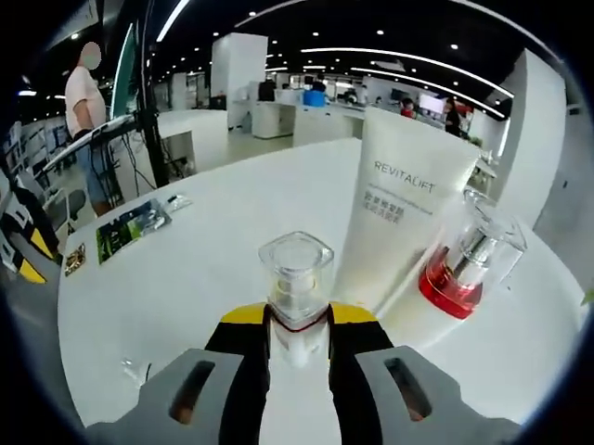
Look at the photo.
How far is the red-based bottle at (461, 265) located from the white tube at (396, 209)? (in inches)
1.7 in

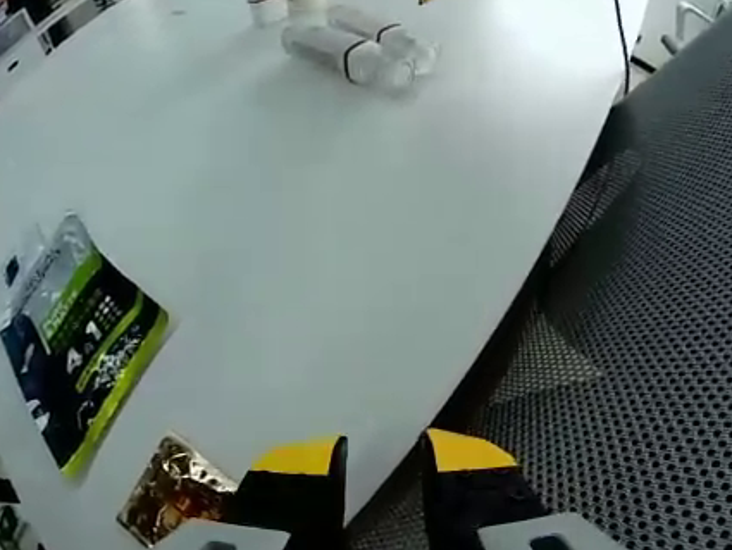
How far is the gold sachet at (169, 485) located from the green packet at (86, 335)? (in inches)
3.9 in

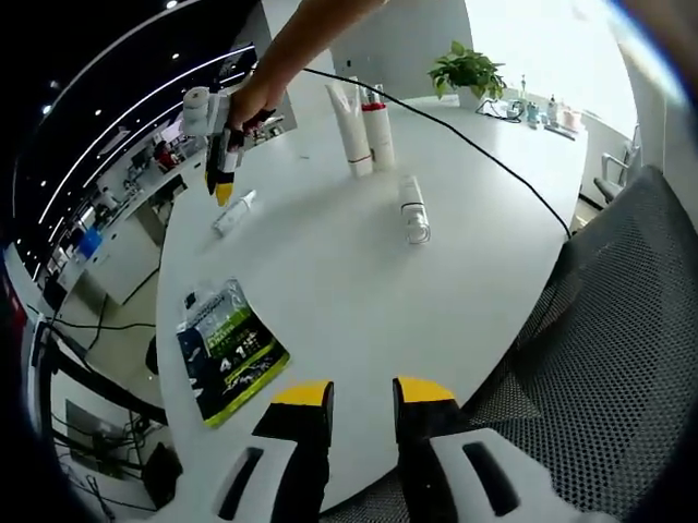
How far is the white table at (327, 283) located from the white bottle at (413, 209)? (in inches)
5.1 in

